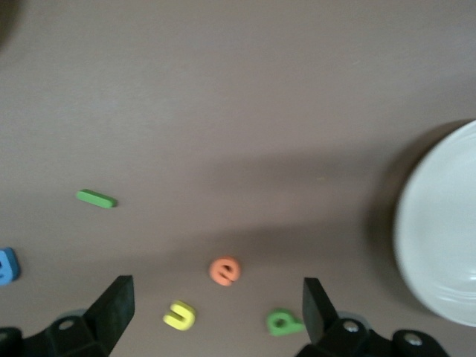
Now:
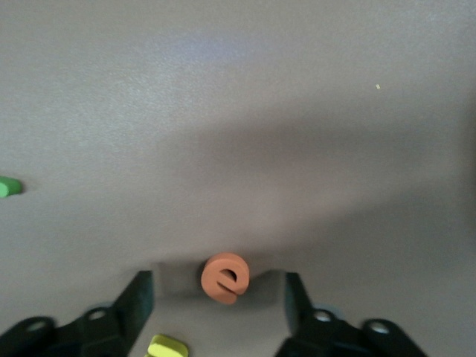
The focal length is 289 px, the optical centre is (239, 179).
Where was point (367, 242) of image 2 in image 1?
[307, 260]
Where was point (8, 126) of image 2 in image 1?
[117, 167]
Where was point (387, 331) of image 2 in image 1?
on the gripper
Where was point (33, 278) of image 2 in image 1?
[110, 256]
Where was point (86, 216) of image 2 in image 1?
[150, 224]
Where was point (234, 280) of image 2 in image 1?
[230, 271]
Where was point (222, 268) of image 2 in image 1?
[222, 264]
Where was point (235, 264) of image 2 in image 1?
[231, 262]
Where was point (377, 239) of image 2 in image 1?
[313, 259]
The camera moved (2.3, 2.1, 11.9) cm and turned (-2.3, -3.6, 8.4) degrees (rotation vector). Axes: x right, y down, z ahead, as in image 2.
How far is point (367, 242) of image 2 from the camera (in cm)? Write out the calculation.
Same point in image 1: (307, 260)
Lens distortion: small
Without the rotation = (307, 260) rotated by (2.3, 3.6, -8.4) degrees = (336, 237)
Parallax in x = 336 - 367 = -31 px
Pixels from centre = 336 - 239 = 97 px
Depth = (focal length * move right - pixels from centre * move ahead) / parallax = (289 * 2.3 - 97 * 11.9) / (-31) = (664.7 - 1154.3) / (-31) = -489.6 / (-31) = 15.8 cm
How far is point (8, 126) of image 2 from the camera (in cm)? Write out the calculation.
Same point in image 1: (117, 167)
Lens distortion: small
Without the rotation = (117, 167) rotated by (2.3, 3.6, -8.4) degrees = (136, 172)
Parallax in x = 136 - 8 = 128 px
Pixels from centre = 136 - 239 = -103 px
Depth = (focal length * move right - pixels from centre * move ahead) / parallax = (289 * 2.3 - (-103) * 11.9) / 128 = (664.7 - (-1225.7)) / 128 = 1890.4 / 128 = 14.8 cm
